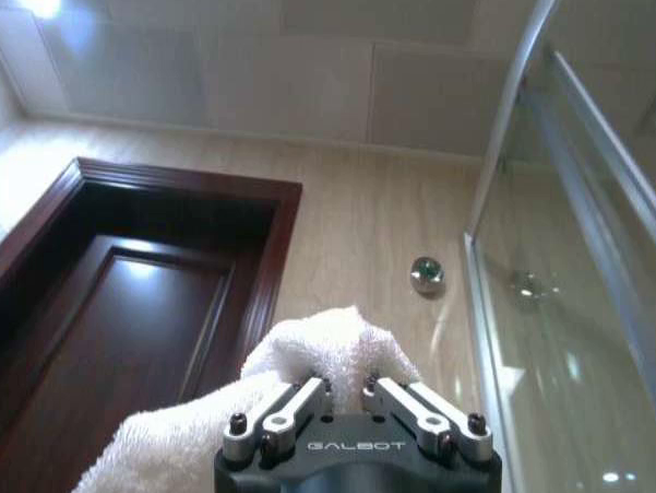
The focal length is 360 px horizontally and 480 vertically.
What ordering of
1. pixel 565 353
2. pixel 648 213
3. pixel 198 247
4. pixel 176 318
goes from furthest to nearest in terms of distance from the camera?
pixel 198 247, pixel 176 318, pixel 565 353, pixel 648 213

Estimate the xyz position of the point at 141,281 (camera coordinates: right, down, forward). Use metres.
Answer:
(-0.596, 0.084, 1.105)

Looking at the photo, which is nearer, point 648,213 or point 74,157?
point 648,213

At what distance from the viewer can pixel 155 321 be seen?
102.2 centimetres

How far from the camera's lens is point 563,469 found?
1.739 ft

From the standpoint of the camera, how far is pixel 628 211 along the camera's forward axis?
1.505 feet

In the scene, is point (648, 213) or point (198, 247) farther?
point (198, 247)

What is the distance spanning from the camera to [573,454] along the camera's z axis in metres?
0.509

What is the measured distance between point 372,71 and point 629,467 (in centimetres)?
102.0

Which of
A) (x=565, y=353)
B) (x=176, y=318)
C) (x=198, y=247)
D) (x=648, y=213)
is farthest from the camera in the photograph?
(x=198, y=247)

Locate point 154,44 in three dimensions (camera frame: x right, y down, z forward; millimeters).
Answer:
(-614, -534, 1239)

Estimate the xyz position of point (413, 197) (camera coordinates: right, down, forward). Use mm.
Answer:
(280, -121, 1170)

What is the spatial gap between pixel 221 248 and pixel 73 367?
0.480 meters

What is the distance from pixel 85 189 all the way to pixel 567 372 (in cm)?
140.8

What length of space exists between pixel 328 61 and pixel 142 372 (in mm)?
908

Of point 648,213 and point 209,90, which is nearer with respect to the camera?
point 648,213

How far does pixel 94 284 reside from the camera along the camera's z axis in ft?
3.586

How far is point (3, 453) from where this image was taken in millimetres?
806

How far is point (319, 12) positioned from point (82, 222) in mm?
955

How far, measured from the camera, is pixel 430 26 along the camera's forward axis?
108.3 centimetres

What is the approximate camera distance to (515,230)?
78.5 centimetres

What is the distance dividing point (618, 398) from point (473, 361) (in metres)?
0.423

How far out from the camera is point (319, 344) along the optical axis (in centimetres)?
20.3
